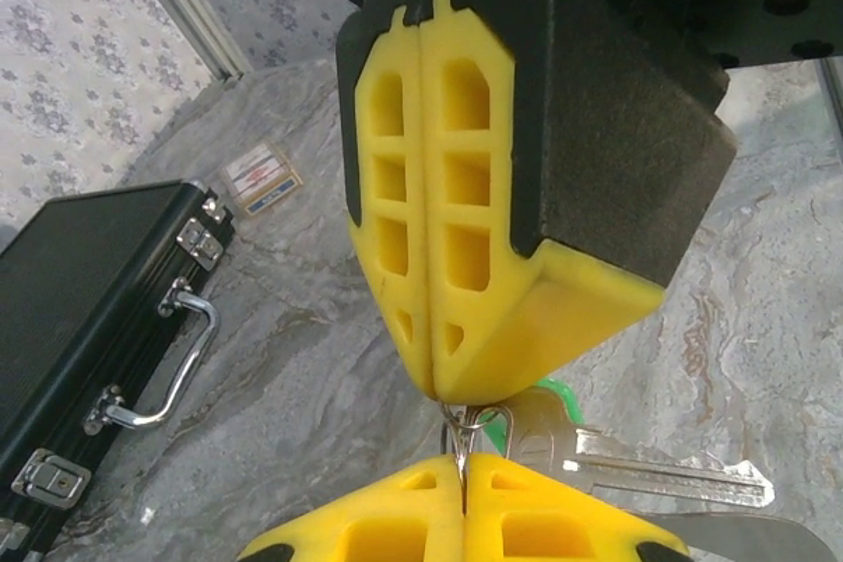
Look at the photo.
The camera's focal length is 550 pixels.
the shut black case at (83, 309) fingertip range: 0.393 m
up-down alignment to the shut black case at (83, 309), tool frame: down 0.111 m
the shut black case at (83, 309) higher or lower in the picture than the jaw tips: higher
